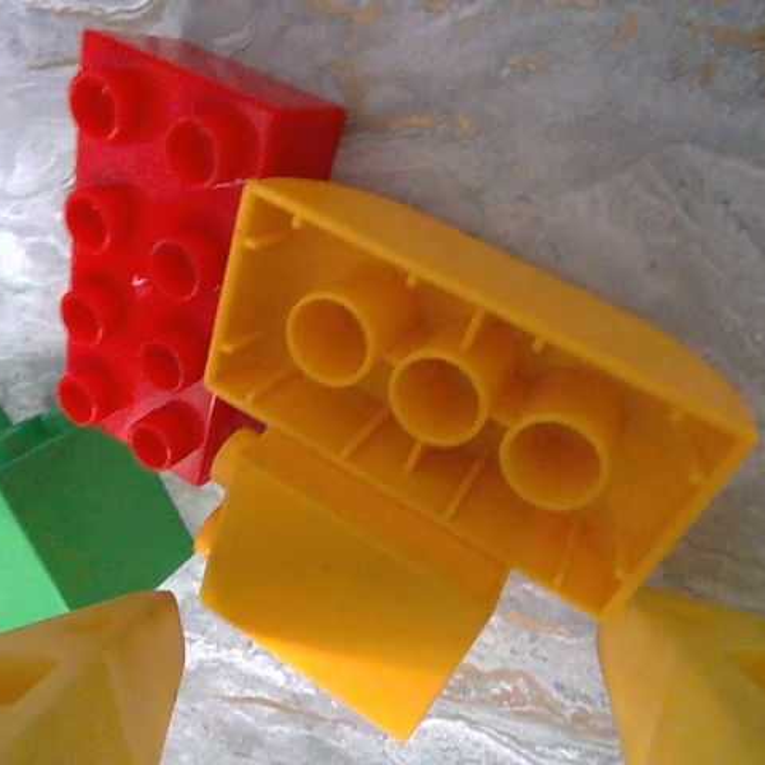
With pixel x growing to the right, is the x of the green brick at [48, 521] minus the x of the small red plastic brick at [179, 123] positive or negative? negative
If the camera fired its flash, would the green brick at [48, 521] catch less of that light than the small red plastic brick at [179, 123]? yes
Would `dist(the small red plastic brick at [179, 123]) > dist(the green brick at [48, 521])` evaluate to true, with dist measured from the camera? no
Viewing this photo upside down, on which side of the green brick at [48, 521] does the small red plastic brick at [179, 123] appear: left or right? left
